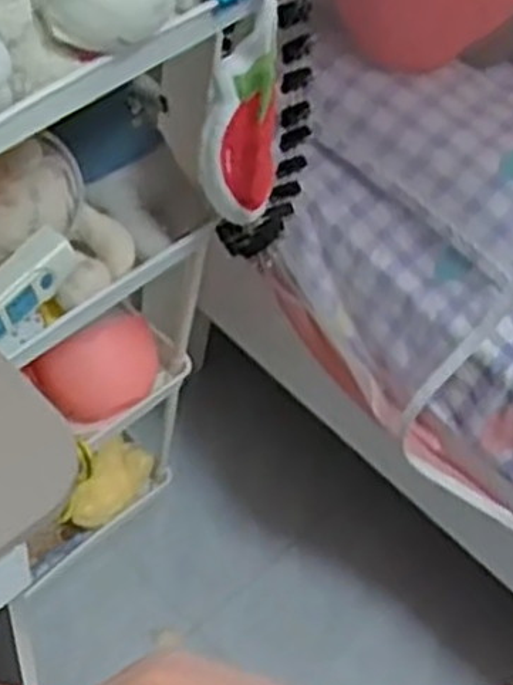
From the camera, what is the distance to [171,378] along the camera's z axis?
1.320 metres

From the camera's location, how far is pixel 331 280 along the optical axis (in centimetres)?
121.6

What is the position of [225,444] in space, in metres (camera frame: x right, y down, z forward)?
(-0.050, 0.163, 1.658)

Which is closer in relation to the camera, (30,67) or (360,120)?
(30,67)

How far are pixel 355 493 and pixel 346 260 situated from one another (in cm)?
47.5

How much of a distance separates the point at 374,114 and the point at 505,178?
159 mm

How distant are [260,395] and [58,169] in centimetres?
68.8

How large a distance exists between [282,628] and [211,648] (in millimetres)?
104

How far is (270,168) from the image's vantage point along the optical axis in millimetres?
966

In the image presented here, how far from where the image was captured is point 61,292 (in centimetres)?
97.5

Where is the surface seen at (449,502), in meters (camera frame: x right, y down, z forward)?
(0.232, 0.193, 1.255)

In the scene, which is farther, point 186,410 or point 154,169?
point 186,410

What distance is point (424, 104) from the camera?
1.215 m

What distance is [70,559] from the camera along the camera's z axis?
1455mm

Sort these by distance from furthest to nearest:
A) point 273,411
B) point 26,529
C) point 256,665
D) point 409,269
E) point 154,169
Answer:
point 273,411, point 256,665, point 409,269, point 154,169, point 26,529

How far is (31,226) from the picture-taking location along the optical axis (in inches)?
38.05

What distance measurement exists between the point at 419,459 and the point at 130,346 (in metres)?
0.371

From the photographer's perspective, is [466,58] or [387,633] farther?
[387,633]

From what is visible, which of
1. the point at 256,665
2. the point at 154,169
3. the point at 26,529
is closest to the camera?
the point at 26,529

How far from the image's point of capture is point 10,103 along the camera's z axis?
0.744 metres

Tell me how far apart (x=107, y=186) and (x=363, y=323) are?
1.165 ft

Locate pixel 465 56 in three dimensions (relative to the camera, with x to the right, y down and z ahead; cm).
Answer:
(23.9, -32.6, 127.7)

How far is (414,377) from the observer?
3.925 ft
